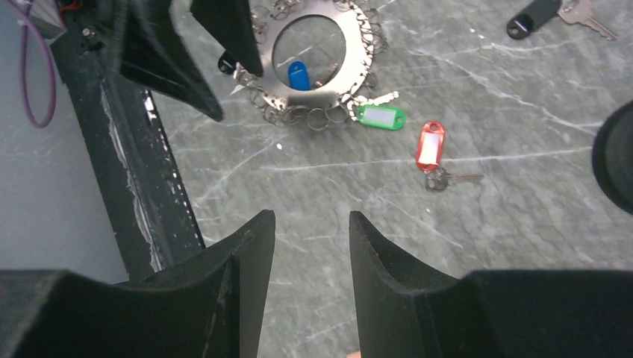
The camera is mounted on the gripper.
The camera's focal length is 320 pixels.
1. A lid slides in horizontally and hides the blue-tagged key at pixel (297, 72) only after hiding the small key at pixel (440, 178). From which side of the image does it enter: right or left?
right
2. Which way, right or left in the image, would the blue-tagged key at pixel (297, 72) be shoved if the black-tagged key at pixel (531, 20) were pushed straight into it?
left
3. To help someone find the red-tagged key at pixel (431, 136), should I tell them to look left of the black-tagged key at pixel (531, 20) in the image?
yes
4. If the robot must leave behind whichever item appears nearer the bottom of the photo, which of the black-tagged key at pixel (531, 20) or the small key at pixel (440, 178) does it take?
the black-tagged key
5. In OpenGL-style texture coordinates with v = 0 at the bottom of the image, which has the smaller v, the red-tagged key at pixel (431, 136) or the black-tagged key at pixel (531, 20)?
the red-tagged key
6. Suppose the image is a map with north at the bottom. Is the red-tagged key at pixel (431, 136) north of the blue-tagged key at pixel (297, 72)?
yes
